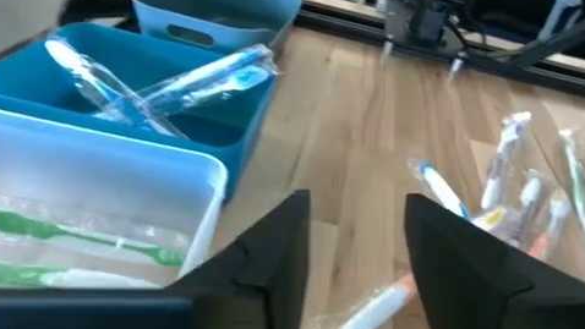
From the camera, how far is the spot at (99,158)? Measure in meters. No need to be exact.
Roughly 0.26 meters
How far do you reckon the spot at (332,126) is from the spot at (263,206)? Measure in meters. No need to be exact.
Roughly 0.14 meters
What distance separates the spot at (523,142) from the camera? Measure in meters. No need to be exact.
Roughly 0.44 meters
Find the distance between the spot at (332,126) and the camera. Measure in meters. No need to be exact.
Roughly 0.41 meters
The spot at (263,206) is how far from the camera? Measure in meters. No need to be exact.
Roughly 0.32 meters
